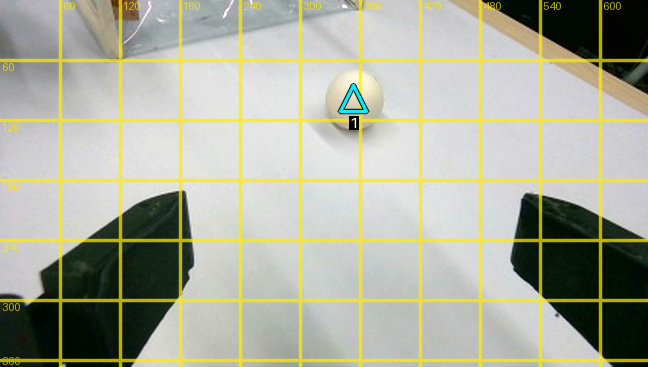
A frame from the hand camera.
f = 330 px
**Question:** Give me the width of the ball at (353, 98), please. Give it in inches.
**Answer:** 1.5 in.

